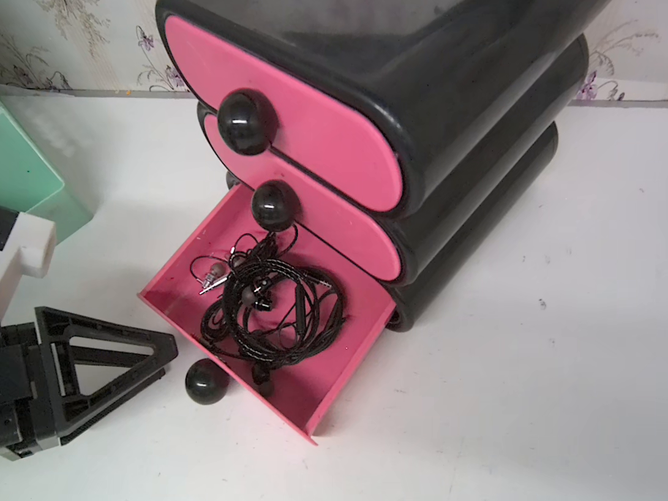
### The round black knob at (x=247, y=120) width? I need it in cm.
2.9 centimeters

